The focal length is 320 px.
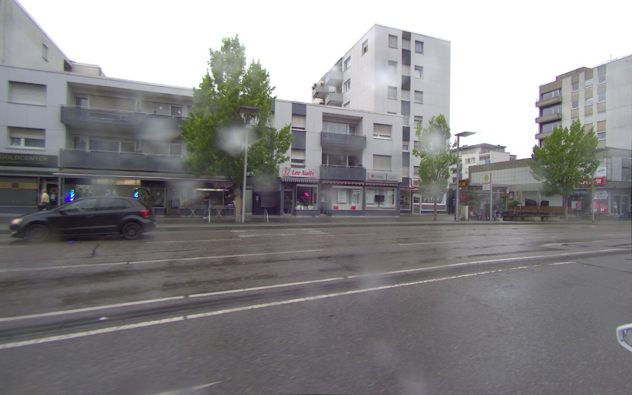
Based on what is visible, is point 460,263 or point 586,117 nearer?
point 460,263

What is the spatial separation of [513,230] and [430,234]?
5.06 m

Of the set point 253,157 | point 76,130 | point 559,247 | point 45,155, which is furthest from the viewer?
point 76,130

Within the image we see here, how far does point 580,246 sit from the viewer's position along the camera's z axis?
408 inches

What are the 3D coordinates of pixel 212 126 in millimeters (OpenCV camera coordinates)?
(-5706, -3795, 17491)

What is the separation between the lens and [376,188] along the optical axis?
30174 millimetres

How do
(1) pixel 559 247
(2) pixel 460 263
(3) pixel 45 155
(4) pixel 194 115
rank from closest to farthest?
(2) pixel 460 263 < (1) pixel 559 247 < (4) pixel 194 115 < (3) pixel 45 155

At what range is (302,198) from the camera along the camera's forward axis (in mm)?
30906

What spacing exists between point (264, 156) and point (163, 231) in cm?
1101

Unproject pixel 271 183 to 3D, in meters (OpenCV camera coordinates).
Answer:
(-4.17, -1.39, 28.43)

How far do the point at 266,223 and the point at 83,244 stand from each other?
773cm

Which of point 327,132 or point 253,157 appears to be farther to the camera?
point 327,132

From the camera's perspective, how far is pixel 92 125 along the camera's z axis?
22686mm

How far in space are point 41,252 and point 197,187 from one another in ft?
73.8

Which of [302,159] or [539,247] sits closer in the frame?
[539,247]

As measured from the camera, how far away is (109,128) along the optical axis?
2305 centimetres

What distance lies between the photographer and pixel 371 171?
29.1m

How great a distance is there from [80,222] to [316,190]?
62.0 feet

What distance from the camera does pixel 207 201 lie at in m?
23.3

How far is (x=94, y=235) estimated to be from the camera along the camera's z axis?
9.93 m

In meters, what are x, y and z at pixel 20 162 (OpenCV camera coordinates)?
(-18.63, -2.26, 20.30)

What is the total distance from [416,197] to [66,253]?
3453cm

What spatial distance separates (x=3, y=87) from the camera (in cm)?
2022
